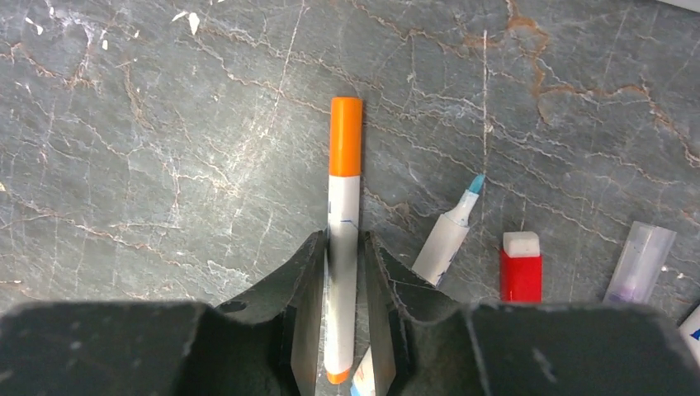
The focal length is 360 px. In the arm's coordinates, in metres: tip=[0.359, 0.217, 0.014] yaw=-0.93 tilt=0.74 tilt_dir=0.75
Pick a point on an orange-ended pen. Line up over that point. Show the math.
Orange-ended pen: at (346, 106)
Going straight down, the gripper lands at: (344, 239)
Gap right in the image ≈ 0.002 m
Gap up in the image ≈ 0.053 m
Image right, in the arm's axes = (cos(yaw), sin(yaw)) = (cos(-0.93), sin(-0.93)) = (0.598, -0.802)
Image up, in the arm's axes = (-sin(yaw), cos(yaw)) = (0.802, 0.598)
Move = gap right * image right + gap up * image up = 0.002 * (0.598, -0.802) + 0.053 * (0.802, 0.598) = (0.044, 0.030) m
New position = tip + move = (0.359, 0.217) + (0.044, 0.030) = (0.403, 0.247) m
Length of the move = sqrt(0.044^2 + 0.030^2) = 0.053 m
Lined up before moving (within 0.02 m)? 0.053 >= 0.02, so no
